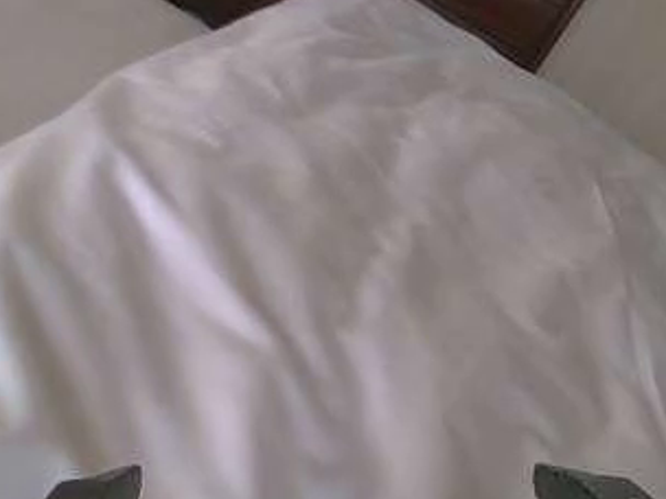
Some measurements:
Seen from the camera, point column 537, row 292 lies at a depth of 62 cm.
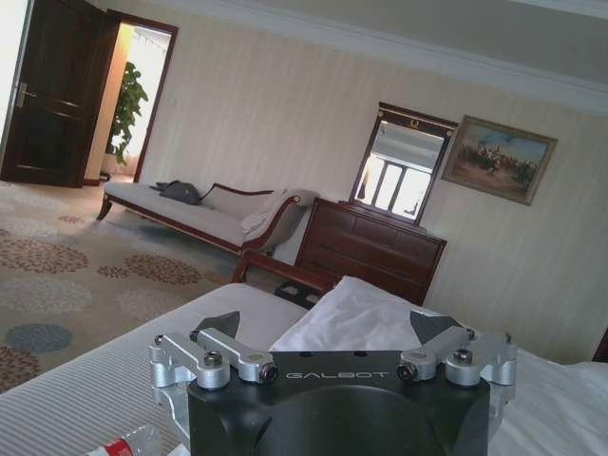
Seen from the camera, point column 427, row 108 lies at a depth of 345 cm.
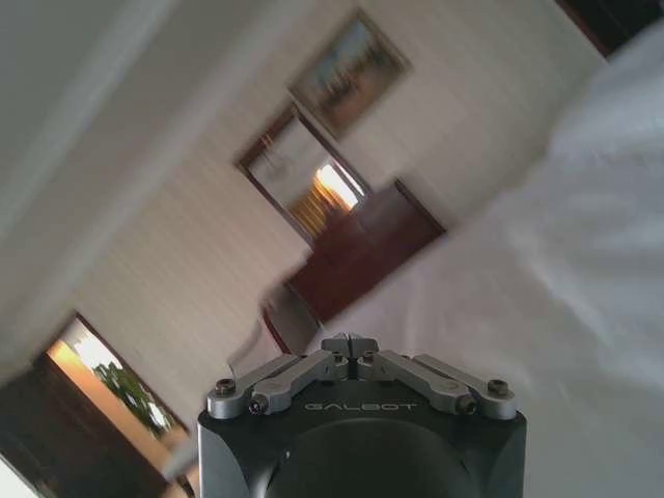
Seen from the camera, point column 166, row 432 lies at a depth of 477 cm.
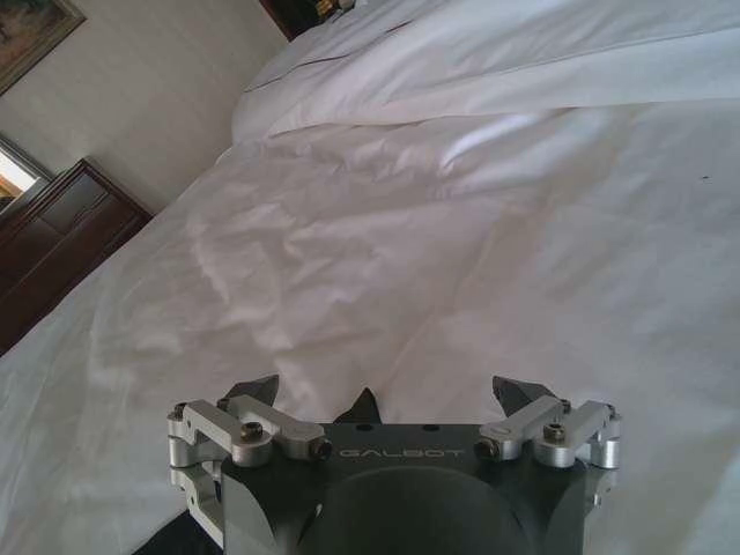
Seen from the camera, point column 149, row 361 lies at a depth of 63 cm.
